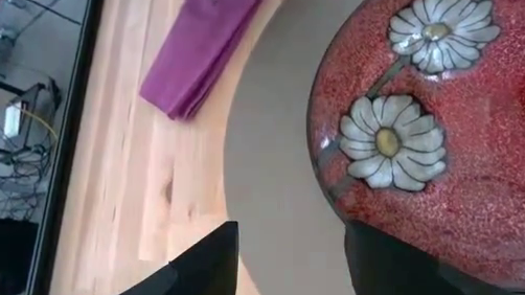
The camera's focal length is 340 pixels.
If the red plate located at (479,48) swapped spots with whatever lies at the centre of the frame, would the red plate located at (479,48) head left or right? Left
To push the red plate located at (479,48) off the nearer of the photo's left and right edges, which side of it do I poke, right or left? Left
